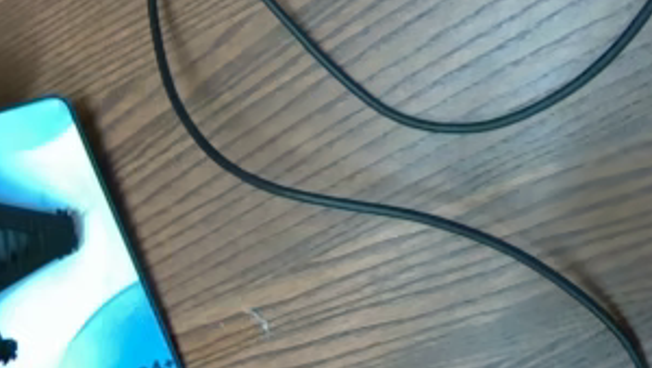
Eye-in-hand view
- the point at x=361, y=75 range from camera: 32cm
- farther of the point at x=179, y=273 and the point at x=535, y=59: the point at x=179, y=273
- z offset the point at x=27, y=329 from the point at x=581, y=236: 6cm
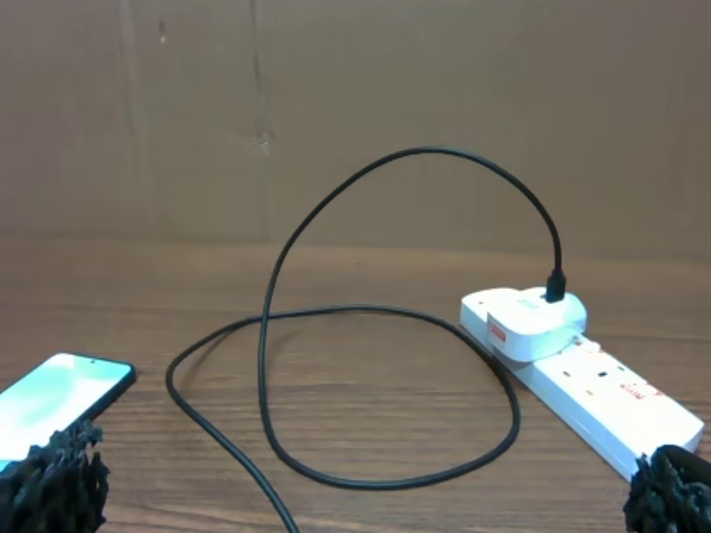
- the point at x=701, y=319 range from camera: 48cm
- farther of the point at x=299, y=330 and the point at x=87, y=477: the point at x=299, y=330
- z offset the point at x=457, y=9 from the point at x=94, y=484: 44cm
